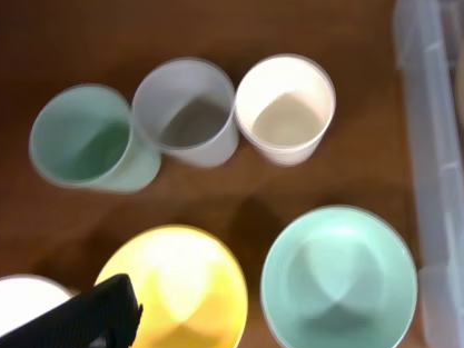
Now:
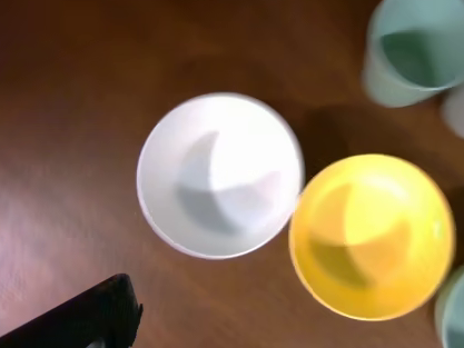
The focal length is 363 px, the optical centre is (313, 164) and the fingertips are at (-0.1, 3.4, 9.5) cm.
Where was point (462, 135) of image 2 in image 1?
[212, 165]
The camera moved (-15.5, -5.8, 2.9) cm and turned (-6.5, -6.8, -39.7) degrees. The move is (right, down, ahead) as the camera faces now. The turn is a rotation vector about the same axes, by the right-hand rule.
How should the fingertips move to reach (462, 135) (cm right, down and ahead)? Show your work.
Match in image 1: (212, 165)
Lens distortion: small
With the camera's turn undone = (212, 165) rotated by (6.5, 6.8, 39.7) degrees = (289, 77)
Disparity in x = 289 - 462 = -173 px
Pixels from centre = 289 - 313 = -24 px
Depth = (focal length * move right - pixels from centre * move ahead) / disparity = (363 * (-15.5) - (-24) * 2.9) / (-173) = (-5626.5 - (-69.6)) / (-173) = -5556.9 / (-173) = 32.1 cm
Right of the camera = (x - centre x) * depth / focal length = (462 - 313) * 32.1 / 363 = 13.2 cm
Down from the camera = (y - centre y) * depth / focal length = (135 - 164) * 32.1 / 363 = -2.6 cm
From the fingertips = (right, down, depth) - fingertips = (13.2, -2.6, 32.1) - (-0.1, 3.4, 9.5) = (13.3, -6.0, 22.6) cm
If I closed now, would that point be between the fingertips? no
